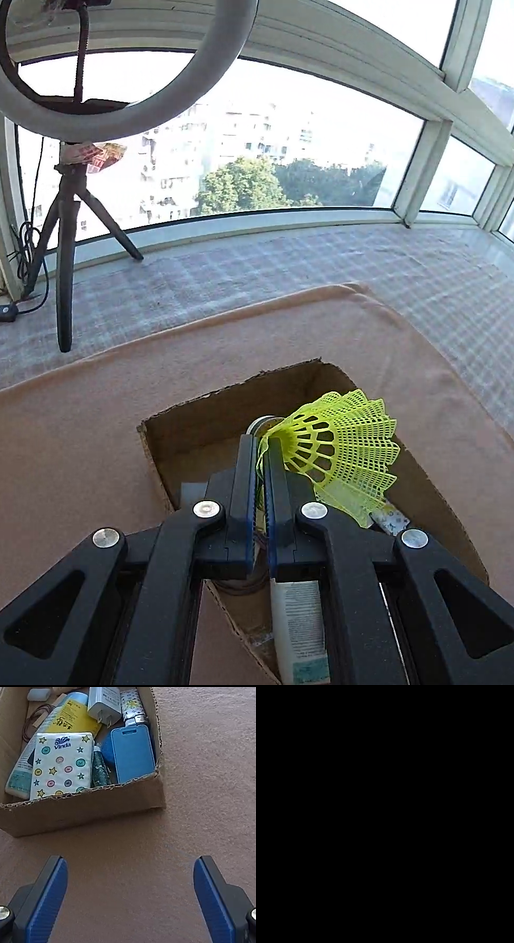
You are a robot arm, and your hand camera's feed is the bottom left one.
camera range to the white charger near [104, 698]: 270 mm
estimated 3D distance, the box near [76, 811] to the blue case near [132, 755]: 74 mm
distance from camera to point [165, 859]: 226 mm
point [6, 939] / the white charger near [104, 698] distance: 258 mm
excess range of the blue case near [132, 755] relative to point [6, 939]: 170 mm
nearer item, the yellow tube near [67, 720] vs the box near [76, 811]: The box
